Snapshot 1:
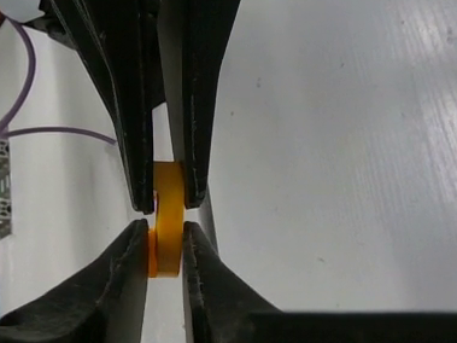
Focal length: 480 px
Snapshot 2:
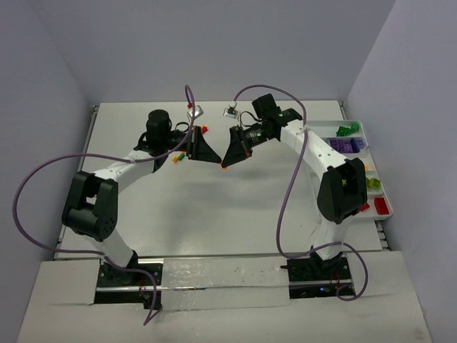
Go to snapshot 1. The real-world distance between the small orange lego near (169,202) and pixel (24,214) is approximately 29.9 in.
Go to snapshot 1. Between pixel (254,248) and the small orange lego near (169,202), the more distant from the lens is pixel (254,248).
